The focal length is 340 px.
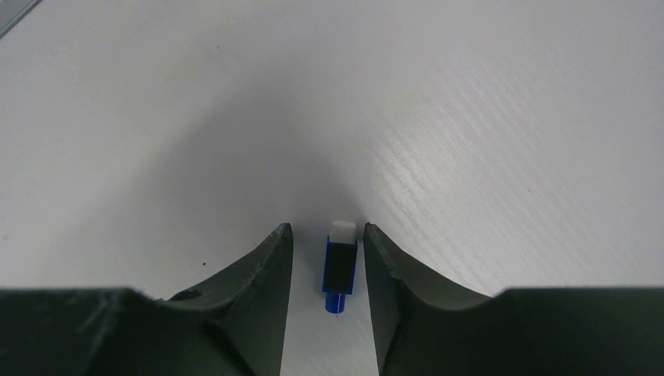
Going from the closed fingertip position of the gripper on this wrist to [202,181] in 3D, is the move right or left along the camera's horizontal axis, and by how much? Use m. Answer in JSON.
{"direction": "left", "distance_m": 0.059}

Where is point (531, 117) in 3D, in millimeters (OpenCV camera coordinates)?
(90, -33, 153)

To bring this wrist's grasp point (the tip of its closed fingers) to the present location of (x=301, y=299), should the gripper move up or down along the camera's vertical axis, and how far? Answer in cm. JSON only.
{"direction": "down", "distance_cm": 3.5}

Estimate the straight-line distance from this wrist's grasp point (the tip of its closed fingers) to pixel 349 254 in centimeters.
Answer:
1.3

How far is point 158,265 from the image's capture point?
0.163 meters

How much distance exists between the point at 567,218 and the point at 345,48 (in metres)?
0.130

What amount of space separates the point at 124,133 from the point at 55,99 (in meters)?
0.036

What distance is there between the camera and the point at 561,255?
161 mm

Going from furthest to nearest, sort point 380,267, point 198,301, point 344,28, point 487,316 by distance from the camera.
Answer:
1. point 344,28
2. point 380,267
3. point 198,301
4. point 487,316

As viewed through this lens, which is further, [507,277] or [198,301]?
[507,277]

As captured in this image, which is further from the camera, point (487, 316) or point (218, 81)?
point (218, 81)

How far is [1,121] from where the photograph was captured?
0.504 feet

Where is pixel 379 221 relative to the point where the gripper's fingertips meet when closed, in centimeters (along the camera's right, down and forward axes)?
(2.3, -0.4, 0.8)

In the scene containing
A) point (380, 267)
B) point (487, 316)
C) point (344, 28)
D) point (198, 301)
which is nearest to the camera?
point (487, 316)

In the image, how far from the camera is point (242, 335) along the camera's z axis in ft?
0.206

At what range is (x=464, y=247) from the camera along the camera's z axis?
0.526 feet

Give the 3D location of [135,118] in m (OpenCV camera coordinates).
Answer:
(-0.090, -0.033, 0.153)

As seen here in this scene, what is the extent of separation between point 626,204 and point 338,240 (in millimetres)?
137

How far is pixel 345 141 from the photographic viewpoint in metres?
0.154

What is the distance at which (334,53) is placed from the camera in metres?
0.149

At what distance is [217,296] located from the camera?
7.2cm

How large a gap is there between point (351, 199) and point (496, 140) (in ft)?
0.234

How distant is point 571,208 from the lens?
0.158 m

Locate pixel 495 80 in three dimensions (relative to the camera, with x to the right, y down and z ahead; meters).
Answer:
(0.073, -0.050, 0.150)

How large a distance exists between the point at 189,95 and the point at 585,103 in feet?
0.587

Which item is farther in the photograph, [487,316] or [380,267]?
[380,267]

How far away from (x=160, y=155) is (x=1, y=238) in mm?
90
